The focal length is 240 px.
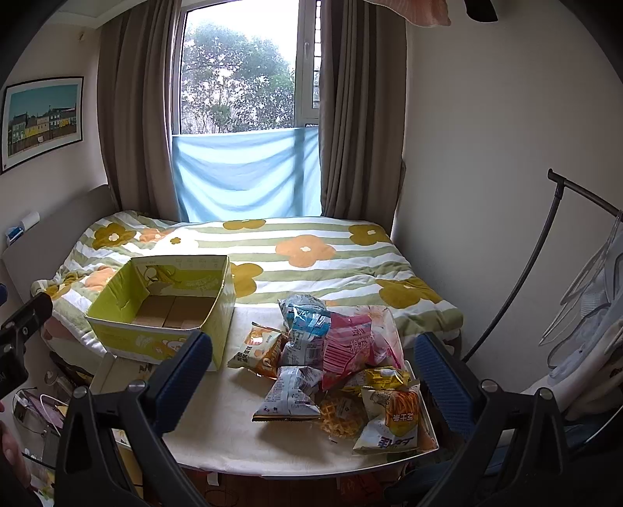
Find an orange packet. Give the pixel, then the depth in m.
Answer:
[259, 351], 0.413 m

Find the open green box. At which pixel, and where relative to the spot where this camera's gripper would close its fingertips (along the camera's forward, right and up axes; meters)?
(164, 312), offset (0.406, -0.392, -0.090)

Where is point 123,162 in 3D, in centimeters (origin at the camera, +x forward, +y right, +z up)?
(116.9, -132.5, 72.0)

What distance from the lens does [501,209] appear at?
2.031 feet

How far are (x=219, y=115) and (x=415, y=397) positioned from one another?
1.79 metres

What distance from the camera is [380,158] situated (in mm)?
1387

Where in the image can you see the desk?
(218,421)

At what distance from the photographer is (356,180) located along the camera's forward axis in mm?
1478

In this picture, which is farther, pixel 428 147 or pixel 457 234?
pixel 428 147

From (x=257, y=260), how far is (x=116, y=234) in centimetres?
97.2

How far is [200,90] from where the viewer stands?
1.19 meters

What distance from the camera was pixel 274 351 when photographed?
16.53 inches

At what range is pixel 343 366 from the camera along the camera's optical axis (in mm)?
349

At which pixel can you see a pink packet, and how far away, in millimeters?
(351, 347), 354 millimeters

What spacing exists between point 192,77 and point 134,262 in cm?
147.4

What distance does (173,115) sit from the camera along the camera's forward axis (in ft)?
3.96

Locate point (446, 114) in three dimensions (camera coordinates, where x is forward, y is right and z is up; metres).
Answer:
(0.815, 0.630, 0.700)

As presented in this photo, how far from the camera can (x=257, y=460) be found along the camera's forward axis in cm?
27.2

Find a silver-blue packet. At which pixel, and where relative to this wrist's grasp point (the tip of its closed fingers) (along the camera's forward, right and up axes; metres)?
(290, 394), offset (0.198, -0.033, -0.162)

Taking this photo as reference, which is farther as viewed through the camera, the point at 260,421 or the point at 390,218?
the point at 390,218

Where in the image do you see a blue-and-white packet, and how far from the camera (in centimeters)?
[308, 332], 40.9 centimeters

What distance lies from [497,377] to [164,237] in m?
1.77

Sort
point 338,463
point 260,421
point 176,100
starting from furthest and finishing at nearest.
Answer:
point 176,100
point 260,421
point 338,463
